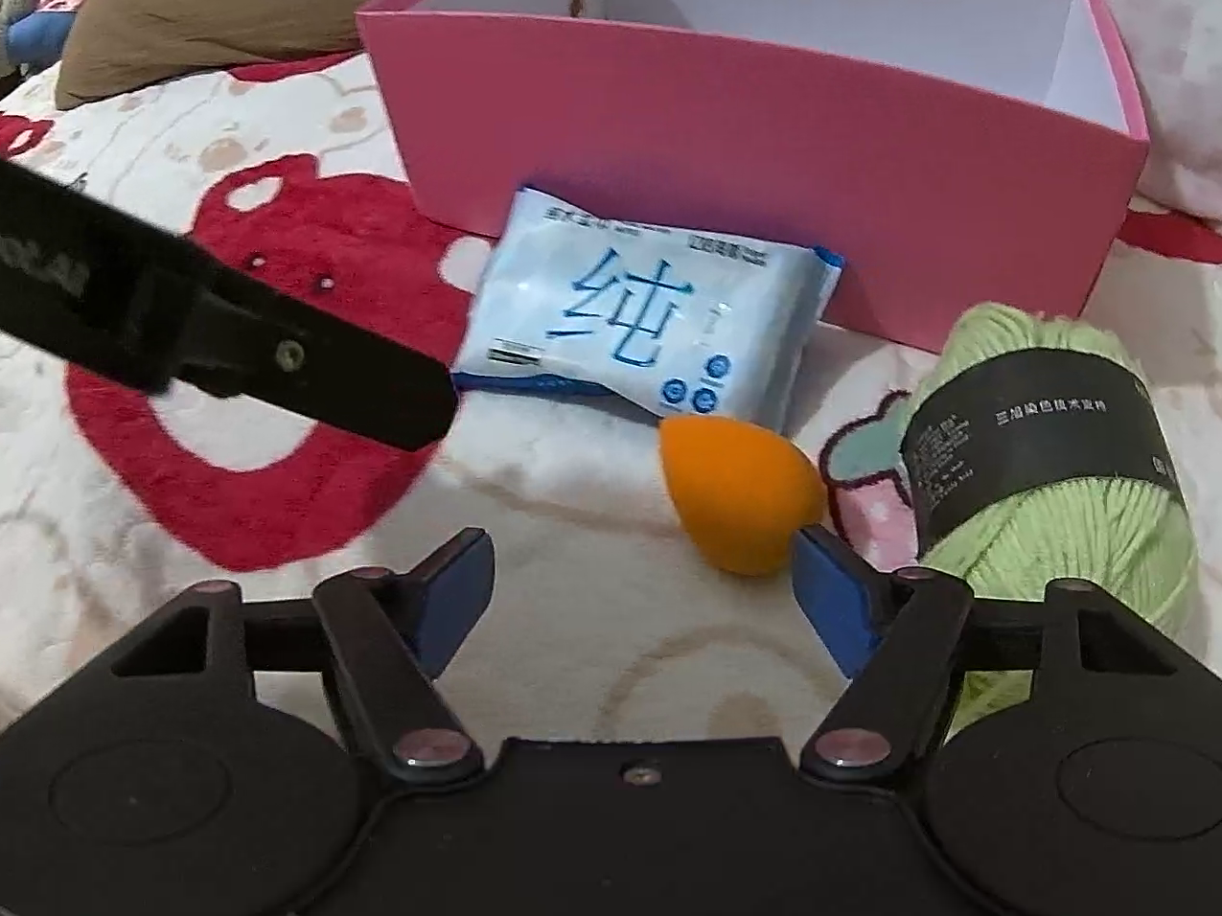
Q: Is the blue-printed pack narrow enough to be grasped by fingers that can open only to 0.094 metres?
a) No
b) Yes
A: b
Q: In the picture, would the pink box at (919, 99) be moved right or left to get to the blue-printed pack?
a) right
b) left
A: b
